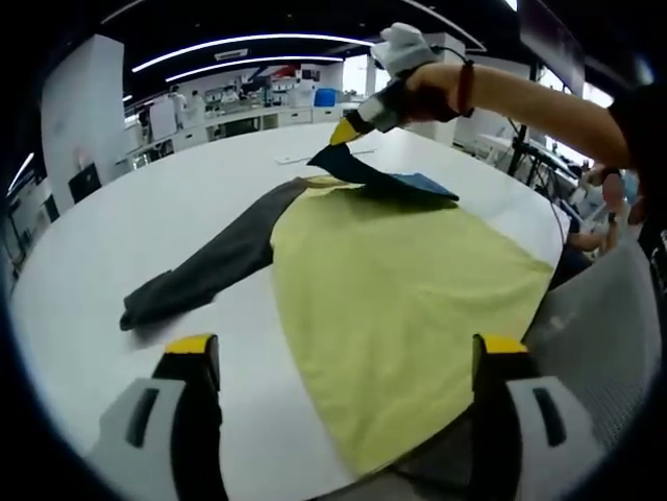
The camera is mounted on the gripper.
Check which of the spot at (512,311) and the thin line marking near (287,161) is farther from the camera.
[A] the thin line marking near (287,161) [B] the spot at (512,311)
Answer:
A
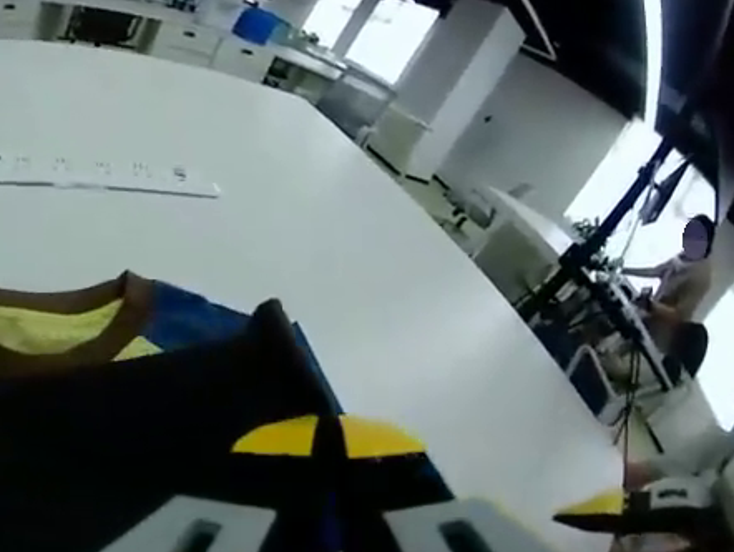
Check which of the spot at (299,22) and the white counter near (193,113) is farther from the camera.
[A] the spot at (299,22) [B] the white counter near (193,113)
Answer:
A
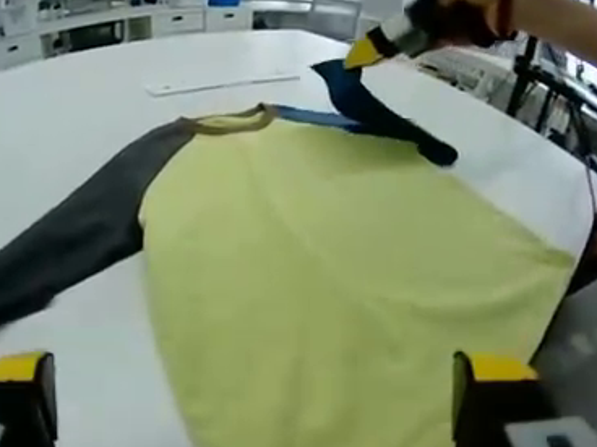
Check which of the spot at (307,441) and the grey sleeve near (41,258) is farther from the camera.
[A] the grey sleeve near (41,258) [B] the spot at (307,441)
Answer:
A
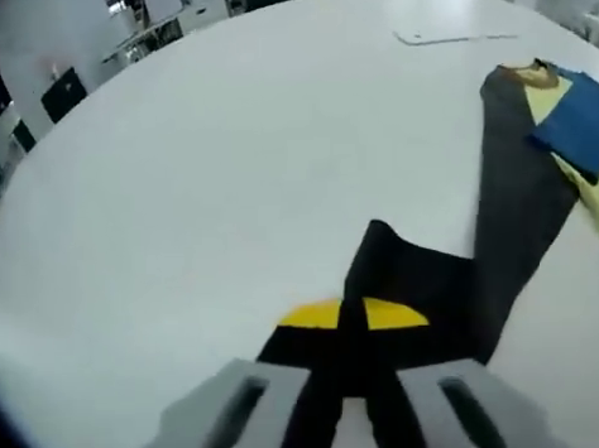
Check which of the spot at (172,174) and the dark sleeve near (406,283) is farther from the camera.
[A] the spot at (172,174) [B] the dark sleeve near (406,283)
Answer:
A
